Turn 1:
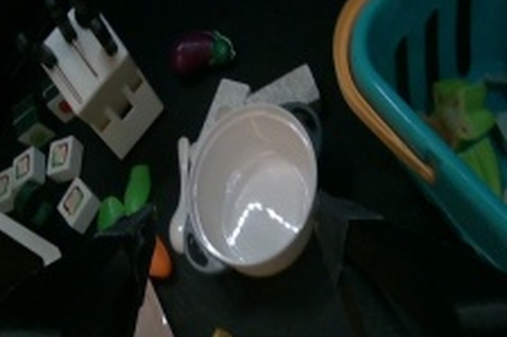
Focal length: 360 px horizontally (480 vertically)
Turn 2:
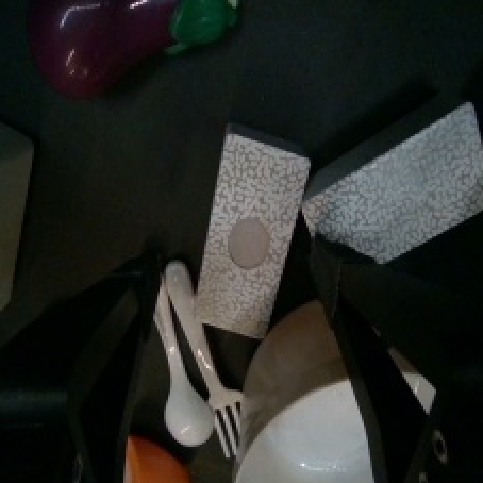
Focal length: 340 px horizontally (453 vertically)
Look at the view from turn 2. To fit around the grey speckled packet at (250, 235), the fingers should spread 1.4 inches.
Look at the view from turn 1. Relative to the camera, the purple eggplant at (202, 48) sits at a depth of 16.9 inches.
